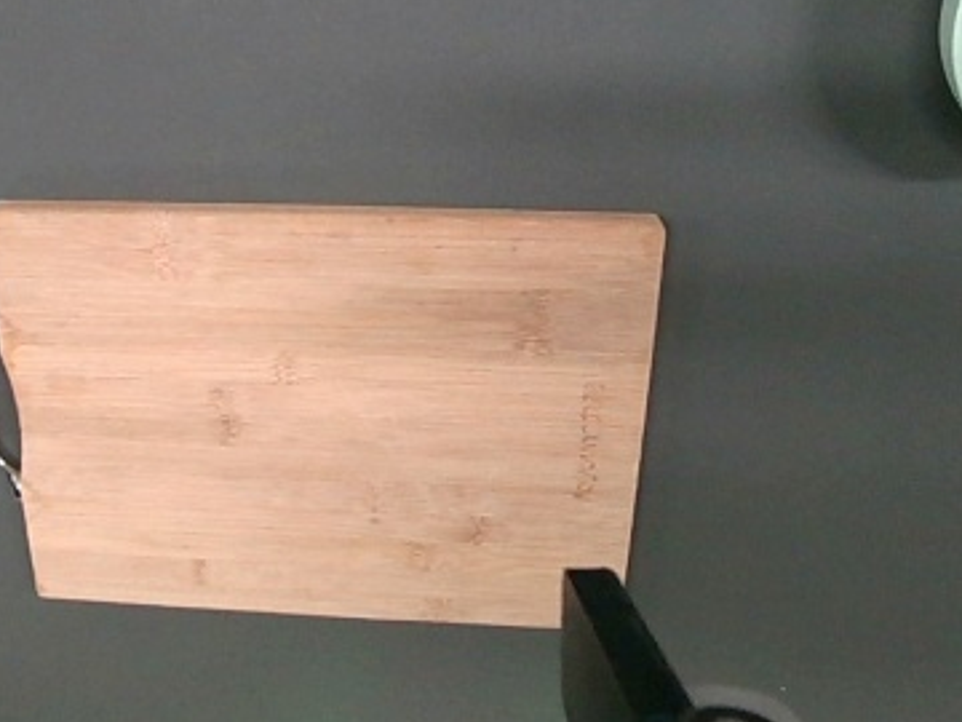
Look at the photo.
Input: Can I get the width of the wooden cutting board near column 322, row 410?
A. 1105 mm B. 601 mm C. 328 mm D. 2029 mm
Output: C
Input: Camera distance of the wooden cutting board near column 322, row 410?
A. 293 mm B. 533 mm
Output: B
